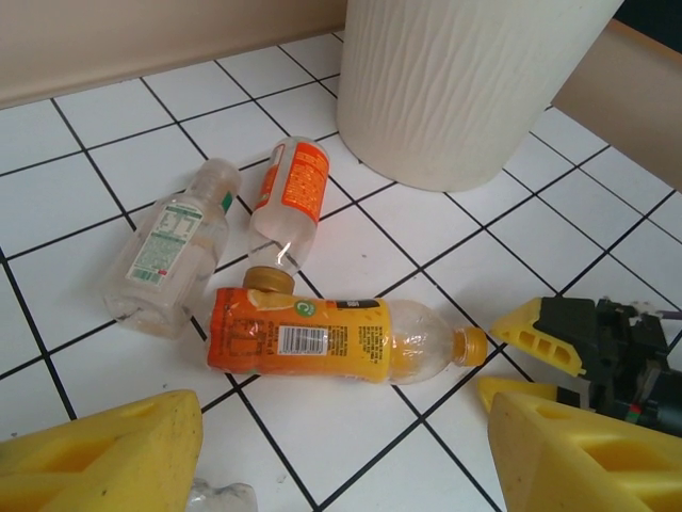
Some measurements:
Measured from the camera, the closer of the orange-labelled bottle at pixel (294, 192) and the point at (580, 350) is the point at (580, 350).
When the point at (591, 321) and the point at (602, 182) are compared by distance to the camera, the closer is the point at (591, 321).
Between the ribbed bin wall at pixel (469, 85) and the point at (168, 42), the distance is 40.1 cm.
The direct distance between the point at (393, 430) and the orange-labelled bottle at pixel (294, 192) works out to 20.5 cm.
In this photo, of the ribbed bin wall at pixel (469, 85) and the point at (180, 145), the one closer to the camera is the ribbed bin wall at pixel (469, 85).
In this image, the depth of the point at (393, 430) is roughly 31.2 cm.
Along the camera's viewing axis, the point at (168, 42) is 54.3 cm out.
